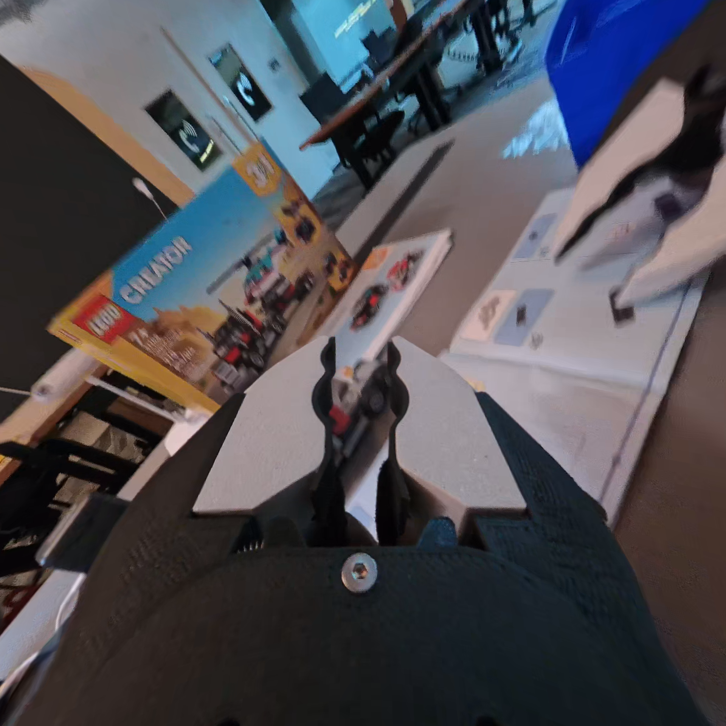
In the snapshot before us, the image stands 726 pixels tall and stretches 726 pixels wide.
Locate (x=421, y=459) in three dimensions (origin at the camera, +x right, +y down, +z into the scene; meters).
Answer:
(0.014, 0.023, 0.073)

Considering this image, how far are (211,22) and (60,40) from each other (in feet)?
5.544

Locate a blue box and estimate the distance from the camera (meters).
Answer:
(608, 59), 0.218 meters

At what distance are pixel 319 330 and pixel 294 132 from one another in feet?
18.183

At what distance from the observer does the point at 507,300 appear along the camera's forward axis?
23.8 centimetres

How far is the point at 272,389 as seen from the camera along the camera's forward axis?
0.314 ft

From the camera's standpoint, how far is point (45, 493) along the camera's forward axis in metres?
1.348

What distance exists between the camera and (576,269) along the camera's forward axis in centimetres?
21.7

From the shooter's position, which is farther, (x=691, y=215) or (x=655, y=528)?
(x=691, y=215)

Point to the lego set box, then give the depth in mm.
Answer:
[196,294], 292 mm

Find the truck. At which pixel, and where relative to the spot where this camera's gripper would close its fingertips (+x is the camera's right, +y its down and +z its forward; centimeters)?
[361, 396], offset (0.0, 3.6, 9.5)

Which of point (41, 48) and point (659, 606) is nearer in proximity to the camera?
point (659, 606)

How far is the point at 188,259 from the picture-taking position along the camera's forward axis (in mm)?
284

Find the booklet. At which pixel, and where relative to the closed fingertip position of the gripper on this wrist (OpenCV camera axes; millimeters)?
(550, 353), offset (118, 4, 47)

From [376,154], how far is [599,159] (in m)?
2.973

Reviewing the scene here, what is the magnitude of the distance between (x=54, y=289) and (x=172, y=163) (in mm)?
4584

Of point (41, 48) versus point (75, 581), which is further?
point (41, 48)

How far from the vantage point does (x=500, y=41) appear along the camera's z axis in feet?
10.594

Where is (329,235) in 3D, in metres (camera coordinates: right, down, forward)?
(-0.043, -0.163, 0.388)

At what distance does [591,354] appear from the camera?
17.5 cm

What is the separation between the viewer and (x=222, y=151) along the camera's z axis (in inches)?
158.53
